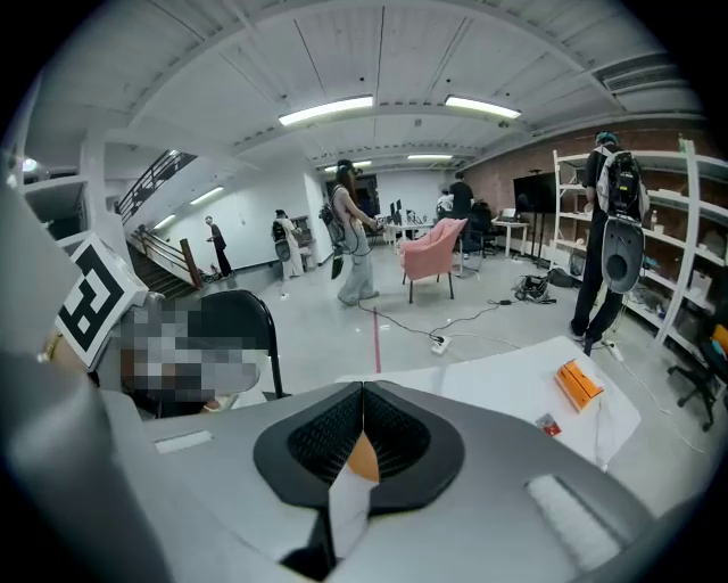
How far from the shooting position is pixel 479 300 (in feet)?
5.563

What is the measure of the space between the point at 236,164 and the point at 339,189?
3600mm

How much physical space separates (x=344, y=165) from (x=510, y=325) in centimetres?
212.4

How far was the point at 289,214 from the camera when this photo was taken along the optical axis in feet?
12.256

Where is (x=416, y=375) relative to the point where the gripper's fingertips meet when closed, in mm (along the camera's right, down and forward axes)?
(180, 203, 420)

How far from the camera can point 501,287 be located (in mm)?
1874

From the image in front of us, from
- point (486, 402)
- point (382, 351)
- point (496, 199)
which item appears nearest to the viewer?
point (486, 402)

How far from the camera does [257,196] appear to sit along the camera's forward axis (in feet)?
11.574

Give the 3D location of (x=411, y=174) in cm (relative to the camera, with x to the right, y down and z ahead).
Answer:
(145.7, -380.1, 458.0)

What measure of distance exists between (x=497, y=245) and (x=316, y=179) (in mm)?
5305

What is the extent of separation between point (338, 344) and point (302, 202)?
3676 mm

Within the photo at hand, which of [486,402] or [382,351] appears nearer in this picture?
[486,402]

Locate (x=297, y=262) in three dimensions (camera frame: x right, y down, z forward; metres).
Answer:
(-1.421, -0.745, 3.497)

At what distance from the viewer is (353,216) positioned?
1.622 metres

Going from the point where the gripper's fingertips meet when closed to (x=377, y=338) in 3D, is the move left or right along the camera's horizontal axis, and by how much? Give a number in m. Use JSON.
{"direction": "right", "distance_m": 0.114}

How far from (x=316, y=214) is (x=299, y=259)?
1.514 m

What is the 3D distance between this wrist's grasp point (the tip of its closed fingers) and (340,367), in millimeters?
1162

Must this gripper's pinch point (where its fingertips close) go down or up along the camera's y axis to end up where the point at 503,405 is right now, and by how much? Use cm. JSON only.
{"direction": "down", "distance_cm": 25.2}

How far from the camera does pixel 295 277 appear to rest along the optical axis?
360.5 cm

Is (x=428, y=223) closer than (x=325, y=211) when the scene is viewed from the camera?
No

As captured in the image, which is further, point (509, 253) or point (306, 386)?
point (509, 253)

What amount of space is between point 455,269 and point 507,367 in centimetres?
256.5

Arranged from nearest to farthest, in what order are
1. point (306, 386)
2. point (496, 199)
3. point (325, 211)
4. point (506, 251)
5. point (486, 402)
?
point (486, 402), point (306, 386), point (325, 211), point (506, 251), point (496, 199)

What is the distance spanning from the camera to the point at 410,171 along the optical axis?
454.2 cm

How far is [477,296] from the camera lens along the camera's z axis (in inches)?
69.57

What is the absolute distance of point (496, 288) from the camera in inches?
73.51

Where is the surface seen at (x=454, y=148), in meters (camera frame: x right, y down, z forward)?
(2.488, -4.105, 3.543)
